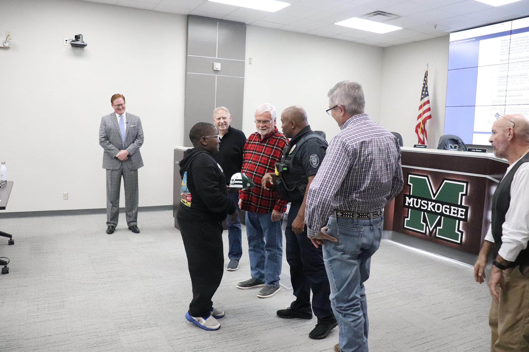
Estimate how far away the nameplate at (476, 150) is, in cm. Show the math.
Edge pixels: (466, 149), (487, 150)
Real span ≈ 22.0 cm
Span in the image = sqrt((487 - 466)^2 + (150 - 149)^2) = 21 px
Focal length ≈ 410 px
Distance = focal length * real span / span in the image = 410 * 22.0 / 21 = 429.5 cm
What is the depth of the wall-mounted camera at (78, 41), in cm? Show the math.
Edge pixels: (70, 44), (87, 44)
Real span ≈ 23.9 cm
Span in the image = 87 - 70 = 17 px
Distance = focal length * real span / span in the image = 410 * 23.9 / 17 = 576.4 cm
